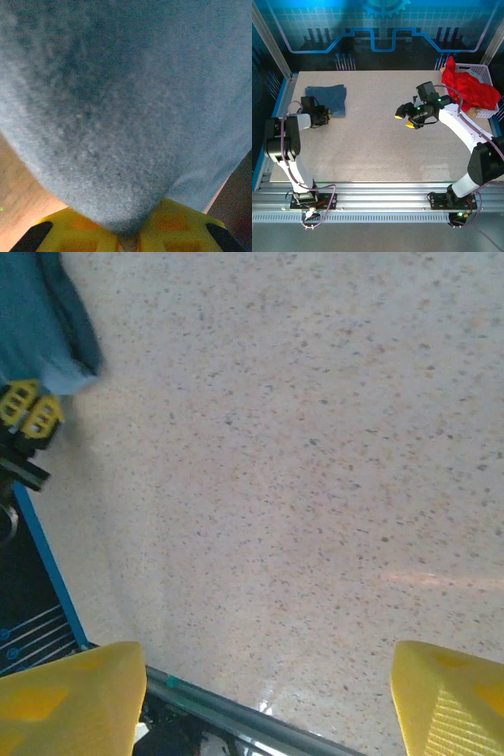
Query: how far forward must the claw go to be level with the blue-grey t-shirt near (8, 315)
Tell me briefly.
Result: 0.363 meters forward.
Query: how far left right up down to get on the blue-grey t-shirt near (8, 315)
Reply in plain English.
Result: 0.245 meters left and 0.066 meters up in the gripper's own frame.
